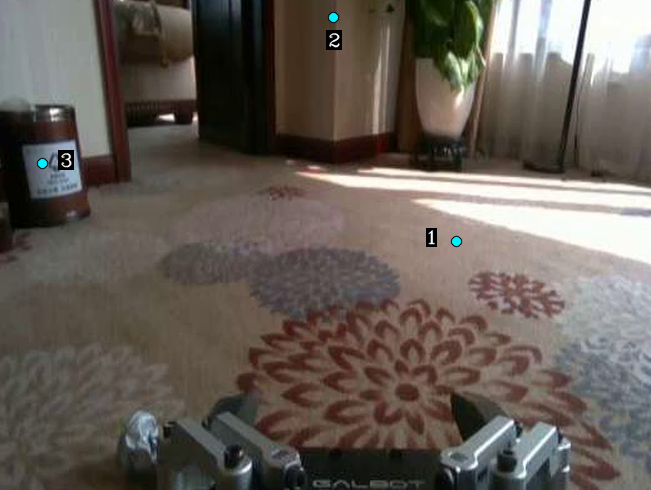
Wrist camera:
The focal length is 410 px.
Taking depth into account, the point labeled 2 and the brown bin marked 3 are 4.7 ft apart.
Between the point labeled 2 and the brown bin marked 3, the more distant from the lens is the point labeled 2.
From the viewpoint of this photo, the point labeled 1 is 3.9 ft away.
